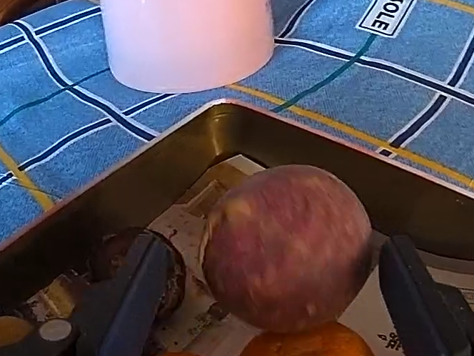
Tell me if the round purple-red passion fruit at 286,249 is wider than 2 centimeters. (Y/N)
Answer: Y.
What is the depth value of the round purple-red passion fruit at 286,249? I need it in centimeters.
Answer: Somewhere near 10.7 centimeters.
